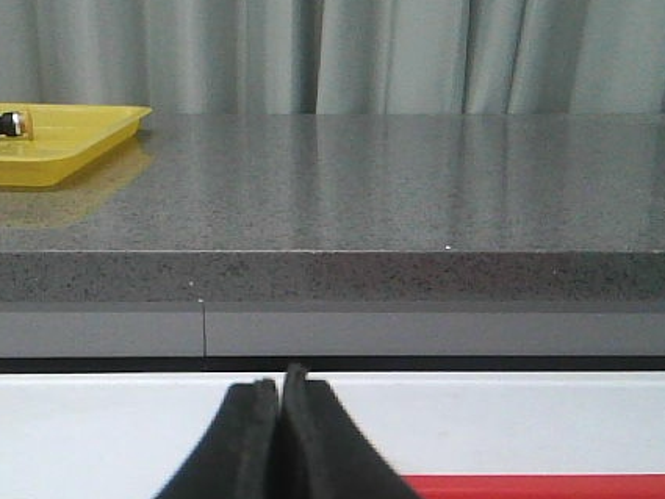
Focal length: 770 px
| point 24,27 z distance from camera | 108.6 centimeters |
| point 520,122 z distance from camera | 106.6 centimeters |
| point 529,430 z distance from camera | 50.9 centimeters |
